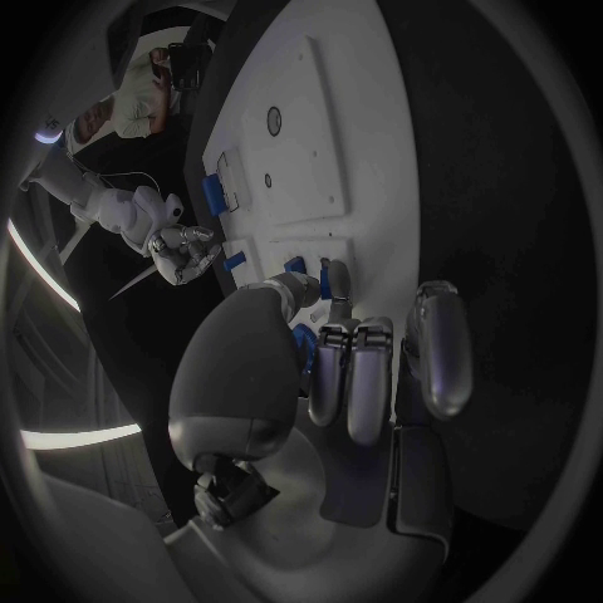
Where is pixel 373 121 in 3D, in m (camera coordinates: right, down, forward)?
(0.044, -0.093, 0.081)

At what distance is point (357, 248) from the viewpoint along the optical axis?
0.135 metres

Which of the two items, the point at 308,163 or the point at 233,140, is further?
the point at 233,140

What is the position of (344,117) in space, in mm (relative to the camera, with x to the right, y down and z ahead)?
(28, -104, 92)

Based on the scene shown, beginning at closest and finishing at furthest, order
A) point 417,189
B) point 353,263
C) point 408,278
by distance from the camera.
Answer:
point 417,189 < point 408,278 < point 353,263

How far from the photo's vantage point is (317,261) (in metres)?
0.164

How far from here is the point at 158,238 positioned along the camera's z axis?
251 mm

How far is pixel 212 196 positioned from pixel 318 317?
10.03 inches

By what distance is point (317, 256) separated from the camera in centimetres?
16.1

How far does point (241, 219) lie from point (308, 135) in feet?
0.637

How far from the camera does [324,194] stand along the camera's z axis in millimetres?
124

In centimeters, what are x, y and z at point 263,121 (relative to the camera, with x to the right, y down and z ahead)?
(-4.1, -14.4, 13.1)

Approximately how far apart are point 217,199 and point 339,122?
25.4 centimetres

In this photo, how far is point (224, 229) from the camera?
0.358 metres

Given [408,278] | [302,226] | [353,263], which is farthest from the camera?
[302,226]

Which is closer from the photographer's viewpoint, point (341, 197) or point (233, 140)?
point (341, 197)

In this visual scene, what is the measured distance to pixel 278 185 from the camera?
15.8 centimetres

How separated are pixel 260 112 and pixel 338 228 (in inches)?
4.90

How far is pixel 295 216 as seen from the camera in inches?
6.28

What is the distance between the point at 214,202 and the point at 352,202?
0.262m

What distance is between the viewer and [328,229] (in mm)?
148

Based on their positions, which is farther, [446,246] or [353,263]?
[353,263]
